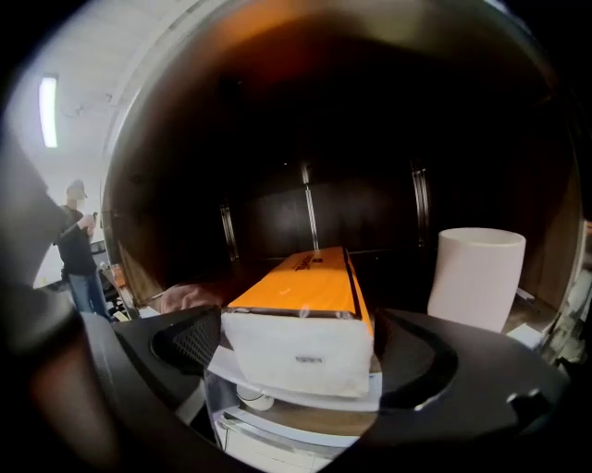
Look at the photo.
Operator: Is the point at [250, 214] less than 100 centimetres away from where the picture was taken? Yes or no?
Robot: yes
Operator: Is the point at [359, 236] less than 20 centimetres away from where the picture was taken? Yes or no?
Robot: no
Operator: Is the point at [418, 175] less than 60 centimetres away from where the picture was taken? Yes or no?
Robot: yes
Operator: Is the point at [298, 233] less than 80 centimetres away from where the picture was taken? Yes or no?
Robot: yes
